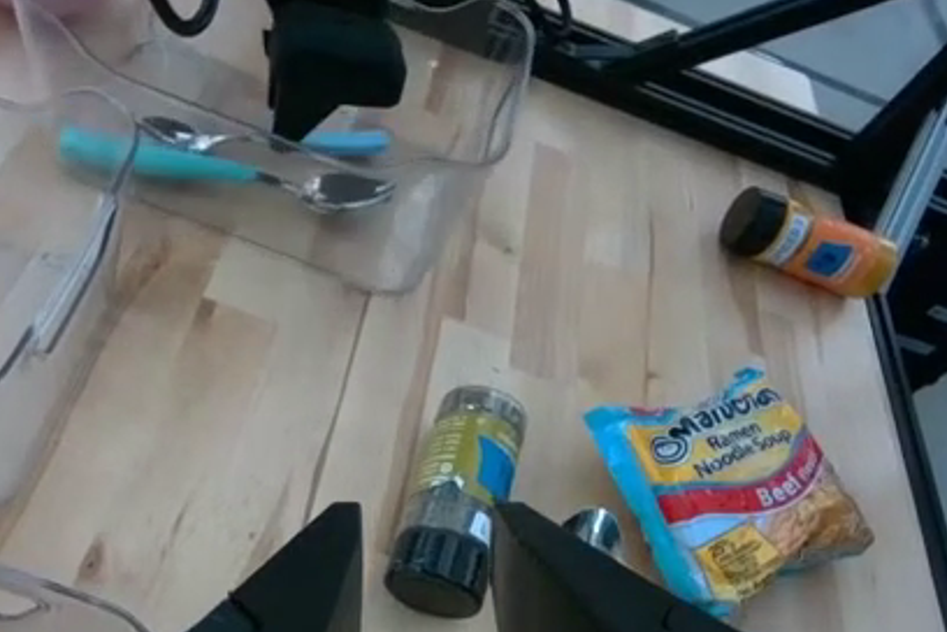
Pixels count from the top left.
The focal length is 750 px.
If this photo were rotated a quarter turn clockwise, would the spice bottle at (839, 256) end up above or below the spoon at (365, 145)?
Answer: Below
From the camera's angle, does the spoon at (365, 145) head right if it's pushed at the teal handle at (91, 149)?
Answer: No
If x runs from the photo's left edge rightward, is the teal handle at (91, 149)'s x minus the spice bottle at (839, 256)'s x negative?
Answer: Yes
